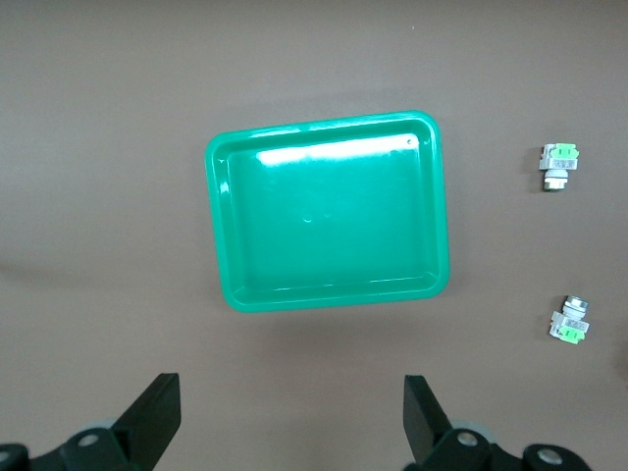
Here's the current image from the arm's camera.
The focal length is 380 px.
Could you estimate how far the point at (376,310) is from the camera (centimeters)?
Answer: 58.0 centimeters
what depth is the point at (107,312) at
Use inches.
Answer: 23.9 inches
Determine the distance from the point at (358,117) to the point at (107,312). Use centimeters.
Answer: 49.4 centimeters
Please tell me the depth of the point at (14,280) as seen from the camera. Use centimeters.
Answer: 61.0 centimeters
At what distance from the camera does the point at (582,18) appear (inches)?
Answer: 20.2 inches
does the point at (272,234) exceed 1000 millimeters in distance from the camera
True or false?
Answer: false
